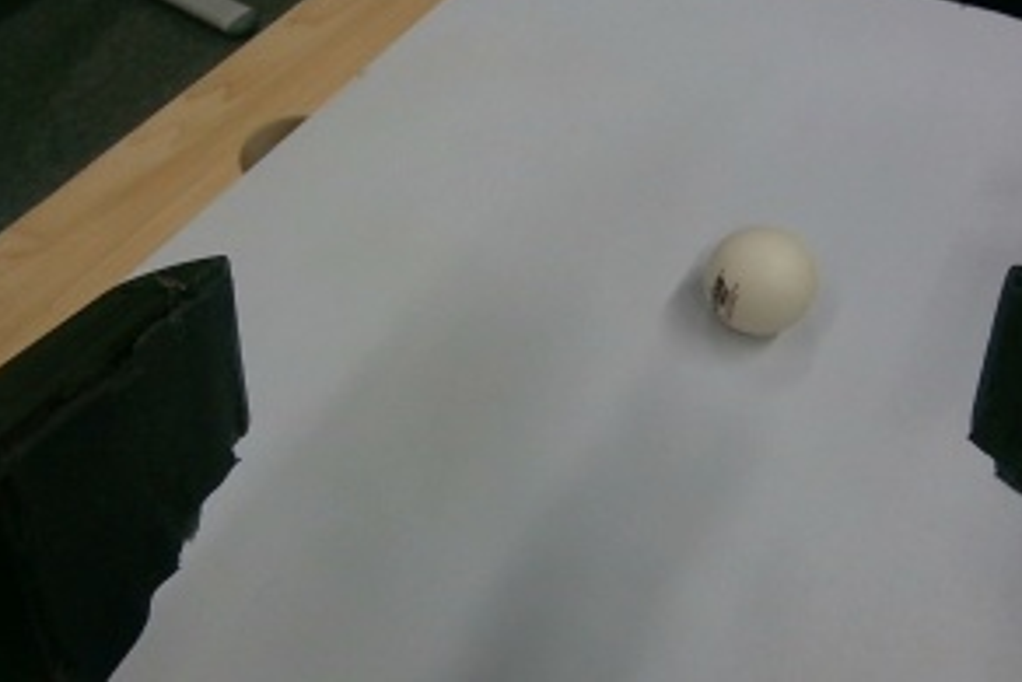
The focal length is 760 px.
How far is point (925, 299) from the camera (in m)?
0.296
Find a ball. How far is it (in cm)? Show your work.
Location: (761, 278)
Edge pixels: (712, 313), (808, 248)
Span in the image = sqrt((808 - 712)**2 + (313 - 248)**2) = 116 px
True span ~ 4.1 cm
Distance = focal length * true span / span in the image = 760 * 4.1 / 116 = 26.9 cm
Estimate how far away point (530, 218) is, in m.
0.330
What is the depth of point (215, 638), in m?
0.235
